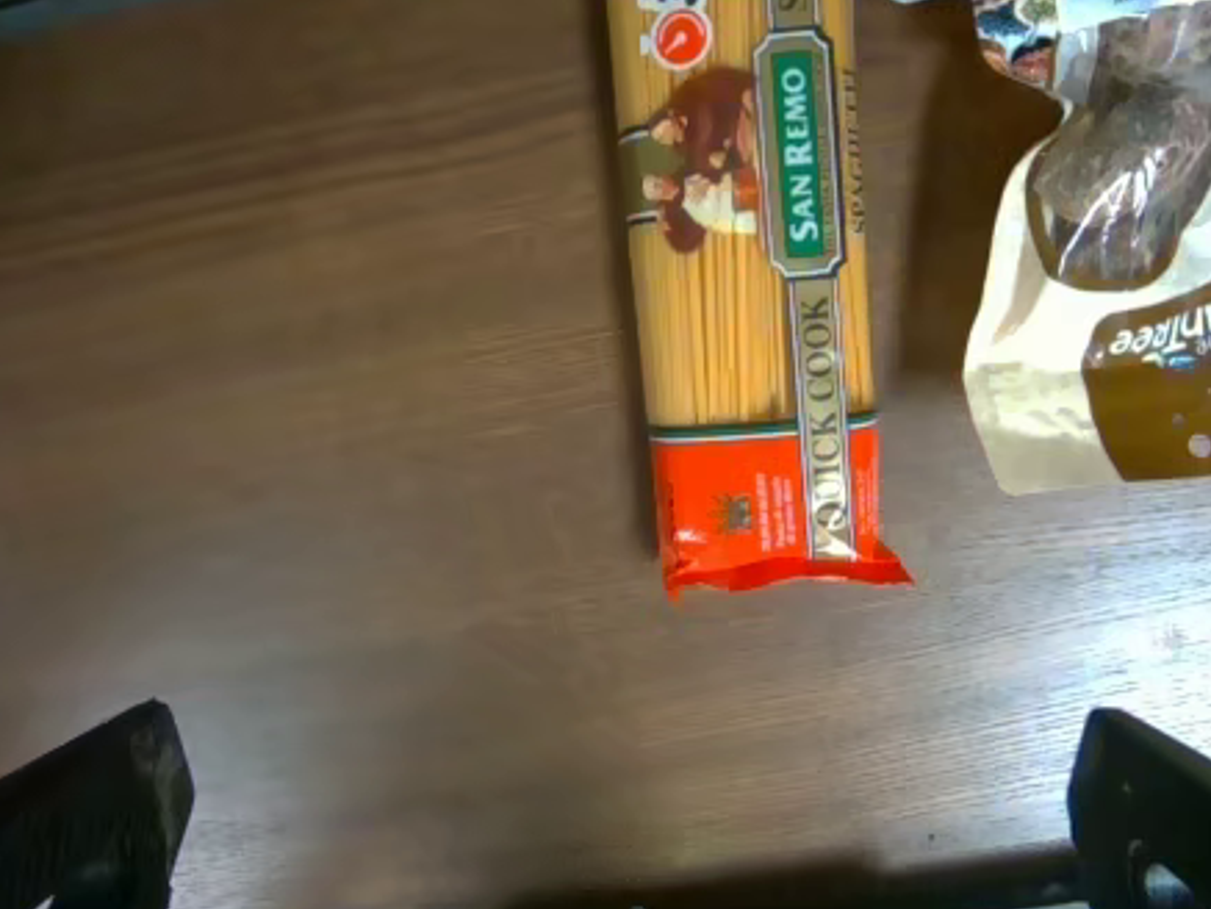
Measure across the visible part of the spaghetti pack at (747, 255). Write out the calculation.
True span ≈ 8.1 cm
Opposite edges: (630, 267), (864, 244)
Span in the image = √((864 − 630)² + (267 − 244)²) = 235 px
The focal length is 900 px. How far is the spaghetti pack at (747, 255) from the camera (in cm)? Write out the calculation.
Distance = focal length × true span / span in the image = 900 × 8.1 / 235 = 31.0 cm
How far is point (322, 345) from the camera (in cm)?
36.1
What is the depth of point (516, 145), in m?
0.342
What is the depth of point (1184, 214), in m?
0.289
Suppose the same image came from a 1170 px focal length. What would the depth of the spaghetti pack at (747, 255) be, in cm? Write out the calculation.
Distance = focal length × true span / span in the image = 1170 × 8.1 / 235 = 40.3 cm
